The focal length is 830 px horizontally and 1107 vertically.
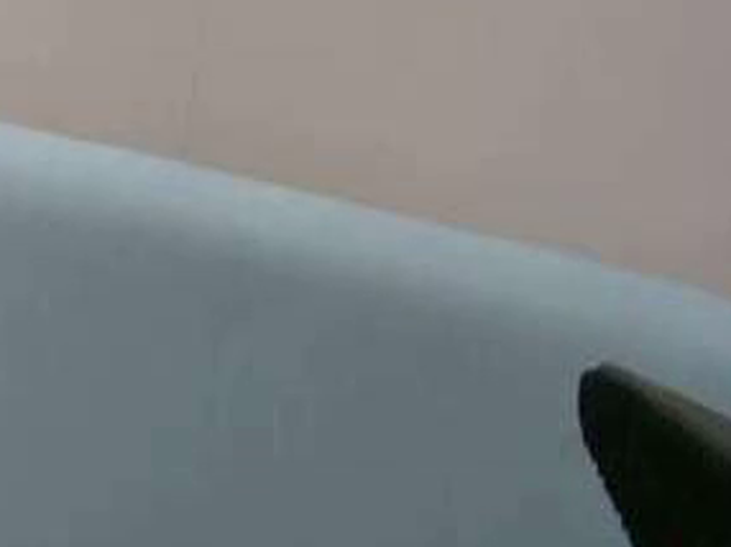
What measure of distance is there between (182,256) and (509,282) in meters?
0.142

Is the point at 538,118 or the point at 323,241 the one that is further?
the point at 538,118

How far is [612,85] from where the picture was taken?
1.652 feet

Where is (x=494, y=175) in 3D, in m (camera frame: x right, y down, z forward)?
(0.068, -0.040, 0.493)

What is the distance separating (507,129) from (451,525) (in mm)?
189

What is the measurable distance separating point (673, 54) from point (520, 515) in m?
0.234

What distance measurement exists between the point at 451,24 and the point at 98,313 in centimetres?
24.2

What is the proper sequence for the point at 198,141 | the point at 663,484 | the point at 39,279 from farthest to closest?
the point at 198,141, the point at 39,279, the point at 663,484

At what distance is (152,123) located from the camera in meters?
0.437

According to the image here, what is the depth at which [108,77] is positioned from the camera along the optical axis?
429 millimetres

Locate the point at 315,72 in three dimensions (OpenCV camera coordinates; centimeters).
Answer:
(-2.9, -8.0, 45.8)

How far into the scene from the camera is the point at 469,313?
14.37 inches

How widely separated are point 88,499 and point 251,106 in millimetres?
192

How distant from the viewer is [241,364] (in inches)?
13.31

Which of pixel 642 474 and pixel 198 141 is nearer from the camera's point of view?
pixel 642 474

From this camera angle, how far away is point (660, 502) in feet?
0.369

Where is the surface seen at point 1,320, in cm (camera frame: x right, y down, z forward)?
(-14.5, 1.3, 30.9)

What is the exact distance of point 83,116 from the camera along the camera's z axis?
42.7 cm

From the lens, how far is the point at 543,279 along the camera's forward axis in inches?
15.38

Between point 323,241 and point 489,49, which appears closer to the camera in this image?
point 323,241

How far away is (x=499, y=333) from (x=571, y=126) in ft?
0.534

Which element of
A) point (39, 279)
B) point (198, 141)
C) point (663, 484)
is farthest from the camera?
point (198, 141)

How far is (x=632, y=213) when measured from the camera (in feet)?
1.698
